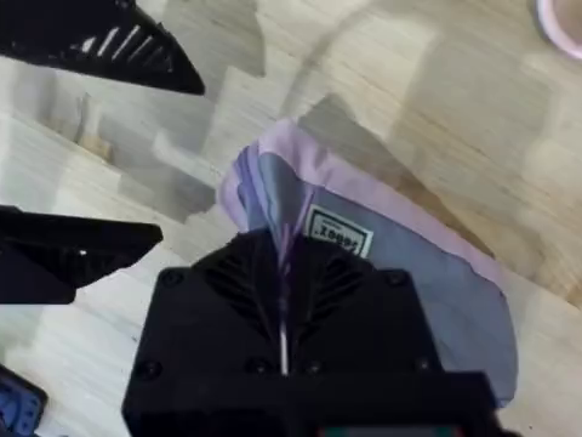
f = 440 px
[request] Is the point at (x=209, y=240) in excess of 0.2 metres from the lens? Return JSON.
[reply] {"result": true}
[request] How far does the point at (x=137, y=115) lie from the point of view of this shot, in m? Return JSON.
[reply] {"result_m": 0.352}
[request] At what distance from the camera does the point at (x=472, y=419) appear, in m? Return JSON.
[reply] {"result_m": 0.100}
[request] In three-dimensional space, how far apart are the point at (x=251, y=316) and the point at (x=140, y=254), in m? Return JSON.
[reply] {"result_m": 0.146}
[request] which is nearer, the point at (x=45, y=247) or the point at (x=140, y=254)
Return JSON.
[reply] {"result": "point at (x=45, y=247)"}
